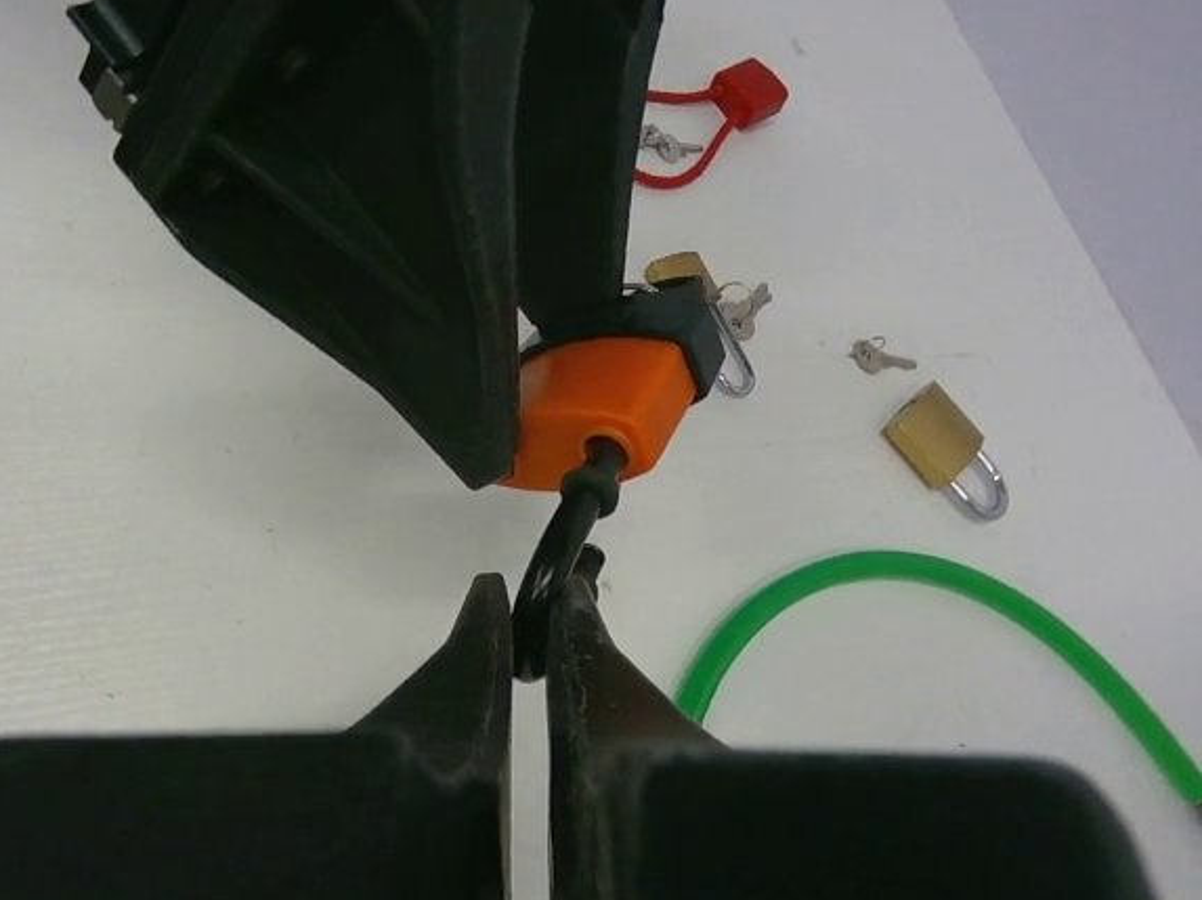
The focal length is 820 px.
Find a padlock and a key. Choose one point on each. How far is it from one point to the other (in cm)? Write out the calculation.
Padlock: pixel (930, 433), depth ≈ 39.9 cm
Key: pixel (873, 359), depth ≈ 42.5 cm
Gap in the image plane ≈ 4.4 cm
Depth gap = 42.5 - 39.9 = 2.6 cm
Total distance = √(gap in the image plane² + depth gap²) = √(4.4² + 2.6²) = 5.1 cm
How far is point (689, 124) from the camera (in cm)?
44.9
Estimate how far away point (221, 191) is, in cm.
13.7
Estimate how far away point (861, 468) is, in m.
0.391
